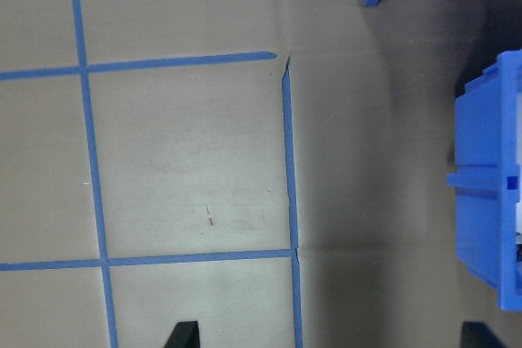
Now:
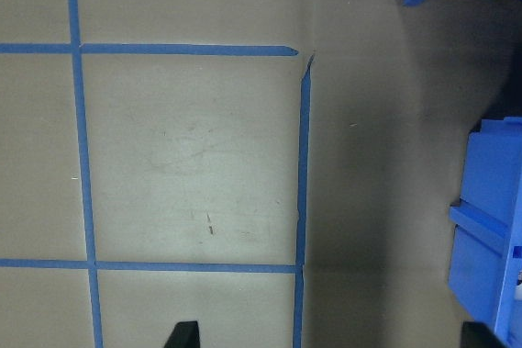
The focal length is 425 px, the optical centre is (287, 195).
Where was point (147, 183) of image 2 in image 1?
[150, 182]
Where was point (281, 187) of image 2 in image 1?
[271, 177]
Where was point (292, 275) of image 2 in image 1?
[288, 258]
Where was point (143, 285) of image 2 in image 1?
[152, 278]
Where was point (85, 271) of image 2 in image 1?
[98, 268]
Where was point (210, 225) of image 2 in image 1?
[209, 217]
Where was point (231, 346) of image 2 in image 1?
[237, 332]
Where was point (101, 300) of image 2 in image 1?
[114, 296]
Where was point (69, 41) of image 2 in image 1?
[77, 64]
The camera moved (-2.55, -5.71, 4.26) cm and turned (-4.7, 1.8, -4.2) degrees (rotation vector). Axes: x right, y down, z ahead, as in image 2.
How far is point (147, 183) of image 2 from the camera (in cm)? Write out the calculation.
Match in image 1: (150, 182)
Lens distortion: small
With the camera's turn undone = (150, 182) rotated by (4.7, -1.8, 4.2) degrees = (137, 136)
Shift in y = 136 − 183 = -47 px
Pixels from centre = 136 − 195 = -59 px
Depth = (focal length × move down − pixels from centre × move ahead) / shift = (425 × (-5.71) − (-59) × 4.26) / (-47) = (-2426.75 − (-251.34)) / (-47) = -2175.41 / (-47) = 46.3 cm
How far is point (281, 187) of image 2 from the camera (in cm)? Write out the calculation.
Match in image 1: (271, 177)
Lens distortion: small
With the camera's turn undone = (271, 177) rotated by (4.7, -1.8, 4.2) degrees = (260, 140)
Shift in y = 140 − 187 = -47 px
Pixels from centre = 140 − 195 = -55 px
Depth = (focal length × move down − pixels from centre × move ahead) / shift = (425 × (-5.71) − (-55) × 4.26) / (-47) = (-2426.75 − (-234.3)) / (-47) = -2192.45 / (-47) = 46.6 cm
